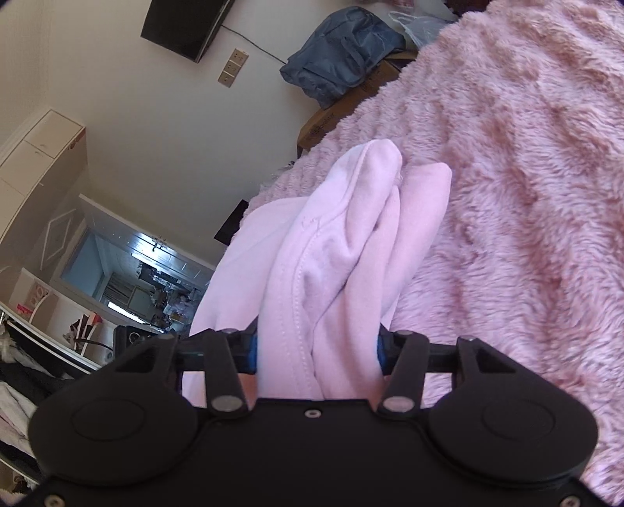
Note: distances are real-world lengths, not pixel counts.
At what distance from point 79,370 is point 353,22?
7.957 ft

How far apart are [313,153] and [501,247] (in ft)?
2.002

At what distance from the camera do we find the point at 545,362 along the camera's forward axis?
119 millimetres

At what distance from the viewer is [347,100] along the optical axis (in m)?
1.180

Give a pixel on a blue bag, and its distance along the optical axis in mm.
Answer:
[343,59], 1025 mm

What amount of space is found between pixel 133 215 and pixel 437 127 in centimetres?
312.3

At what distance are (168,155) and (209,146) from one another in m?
0.416

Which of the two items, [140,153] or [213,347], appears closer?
[213,347]

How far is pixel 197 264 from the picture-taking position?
291.6cm

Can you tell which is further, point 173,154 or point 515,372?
point 173,154

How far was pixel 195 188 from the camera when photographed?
2250 mm

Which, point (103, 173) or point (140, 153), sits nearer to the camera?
point (140, 153)

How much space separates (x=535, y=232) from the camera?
0.514 feet

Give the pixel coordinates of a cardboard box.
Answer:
(335, 113)

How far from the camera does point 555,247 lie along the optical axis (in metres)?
0.139

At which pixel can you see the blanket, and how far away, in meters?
(526, 195), 0.174 meters

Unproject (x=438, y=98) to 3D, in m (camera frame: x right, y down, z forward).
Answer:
(0.181, -0.223, 0.350)

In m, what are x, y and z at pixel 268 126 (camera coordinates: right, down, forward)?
(-0.278, -0.782, 1.676)

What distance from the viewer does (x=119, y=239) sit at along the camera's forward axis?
2850 mm

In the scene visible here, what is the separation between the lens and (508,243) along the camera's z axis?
173 mm
